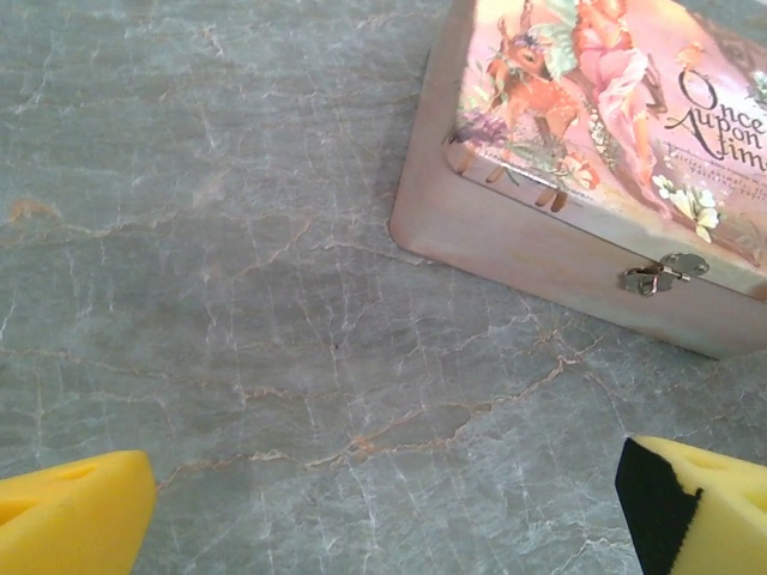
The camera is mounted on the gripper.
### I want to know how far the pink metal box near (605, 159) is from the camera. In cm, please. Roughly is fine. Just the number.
20

